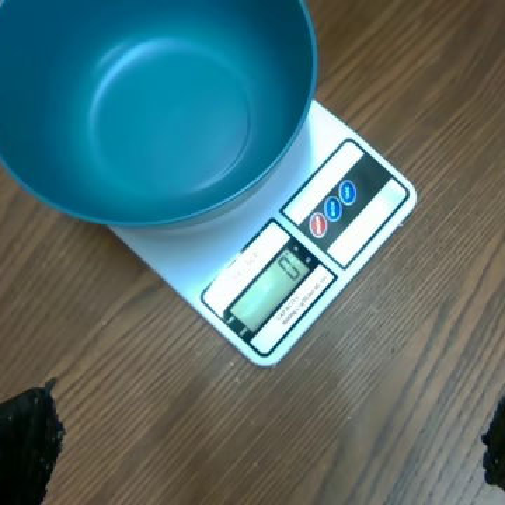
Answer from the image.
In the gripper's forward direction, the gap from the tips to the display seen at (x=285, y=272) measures 17.8 centimetres.
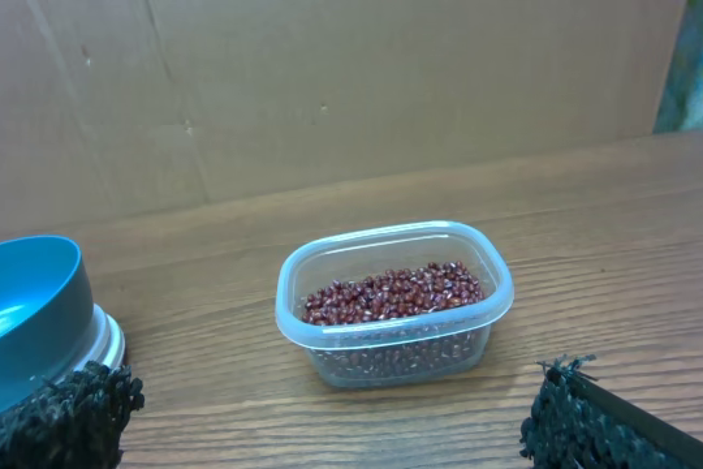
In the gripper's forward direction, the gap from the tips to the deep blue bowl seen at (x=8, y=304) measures 23.7 centimetres.
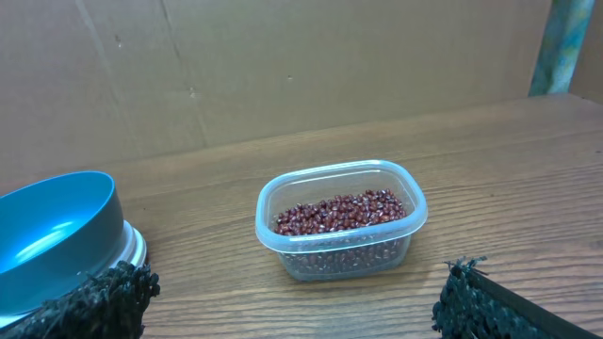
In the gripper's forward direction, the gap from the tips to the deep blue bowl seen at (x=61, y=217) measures 23.9 centimetres.
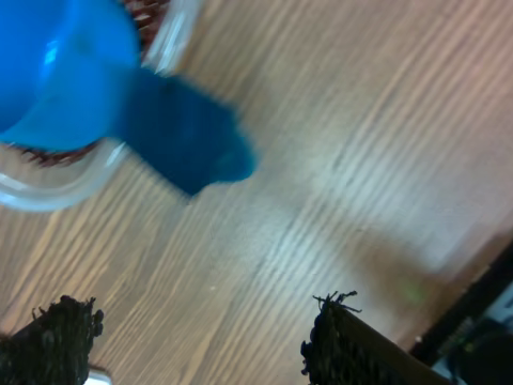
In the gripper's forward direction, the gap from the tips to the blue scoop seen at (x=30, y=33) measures 12.6 centimetres.
